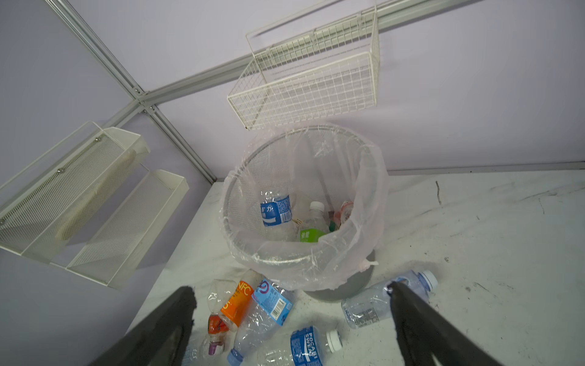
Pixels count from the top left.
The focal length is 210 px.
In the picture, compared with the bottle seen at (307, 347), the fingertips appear higher.
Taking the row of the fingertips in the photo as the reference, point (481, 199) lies above it.
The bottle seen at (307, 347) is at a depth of 14.6 inches.
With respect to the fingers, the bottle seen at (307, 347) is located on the right.
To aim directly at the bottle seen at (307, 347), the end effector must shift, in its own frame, down.
